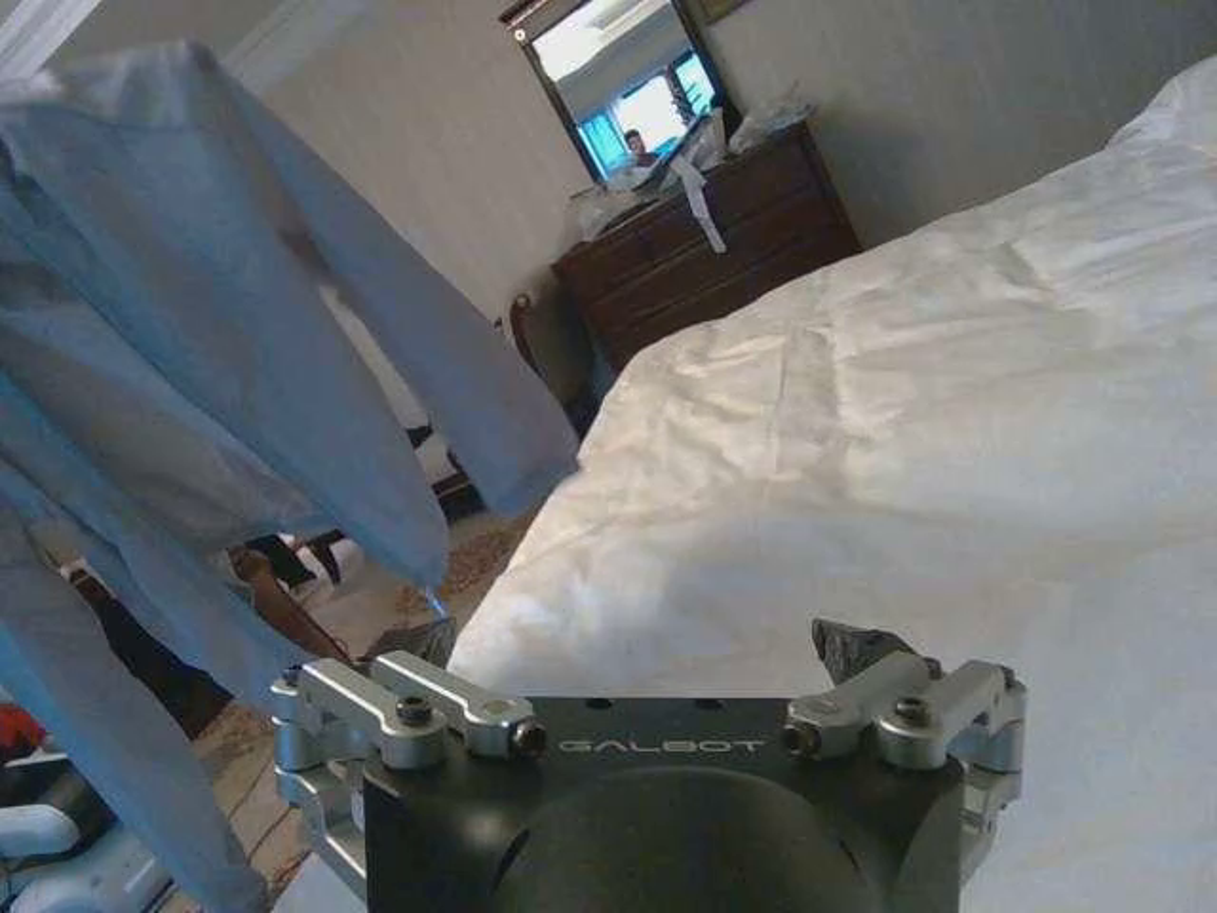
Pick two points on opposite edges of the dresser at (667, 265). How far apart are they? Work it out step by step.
Actual size ≈ 115.3 cm
Opposite edges: (578, 310), (831, 185)
Apparent size = √((831 - 578)² + (310 - 185)²) = 282 px
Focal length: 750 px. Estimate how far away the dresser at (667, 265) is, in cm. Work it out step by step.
Depth = focal length · actual size / apparent size = 750 · 115.3 / 282 = 306.6 cm
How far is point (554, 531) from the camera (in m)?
1.022
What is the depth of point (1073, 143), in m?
2.994
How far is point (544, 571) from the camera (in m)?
0.906
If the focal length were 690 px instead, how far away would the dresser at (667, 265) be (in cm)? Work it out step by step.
Depth = focal length · actual size / apparent size = 690 · 115.3 / 282 = 282.1 cm
